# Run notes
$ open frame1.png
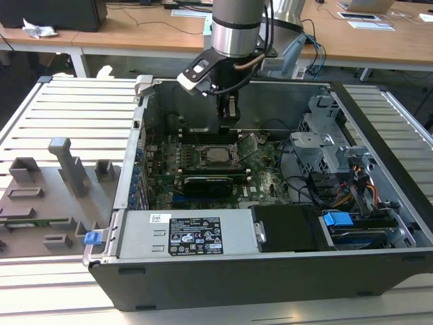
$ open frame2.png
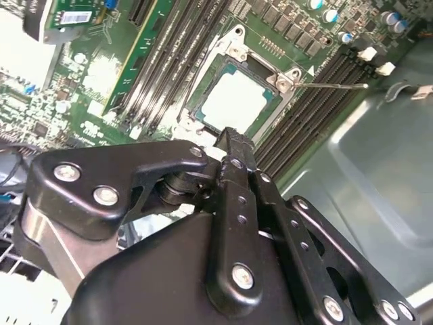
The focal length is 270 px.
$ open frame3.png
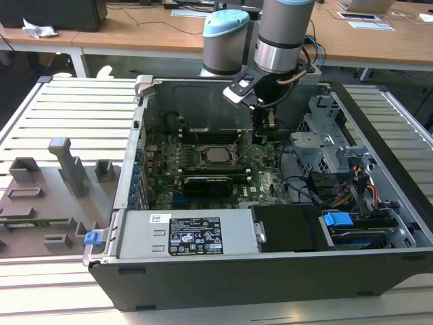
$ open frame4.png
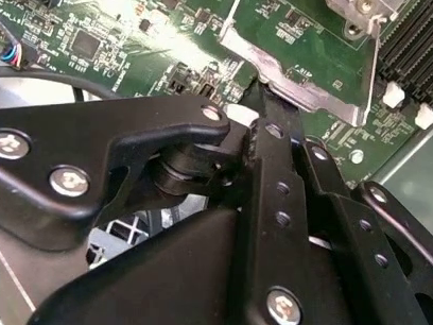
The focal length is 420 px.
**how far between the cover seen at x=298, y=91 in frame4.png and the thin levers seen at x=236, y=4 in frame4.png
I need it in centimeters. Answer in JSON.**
{"estimate_cm": 5.4}

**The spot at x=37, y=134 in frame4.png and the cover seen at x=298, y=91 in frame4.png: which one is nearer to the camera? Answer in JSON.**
{"estimate": "spot at x=37, y=134 in frame4.png"}

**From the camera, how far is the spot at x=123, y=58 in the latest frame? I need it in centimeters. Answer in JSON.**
{"estimate_cm": 19.9}

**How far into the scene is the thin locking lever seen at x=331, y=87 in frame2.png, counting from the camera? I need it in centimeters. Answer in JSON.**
{"estimate_cm": 20.5}

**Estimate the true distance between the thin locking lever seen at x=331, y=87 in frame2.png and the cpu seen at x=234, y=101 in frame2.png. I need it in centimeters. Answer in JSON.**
{"estimate_cm": 7.5}

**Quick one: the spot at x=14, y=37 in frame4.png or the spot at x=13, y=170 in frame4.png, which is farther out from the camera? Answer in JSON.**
{"estimate": "spot at x=14, y=37 in frame4.png"}

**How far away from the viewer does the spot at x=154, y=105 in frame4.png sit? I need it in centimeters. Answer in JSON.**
{"estimate_cm": 10.5}

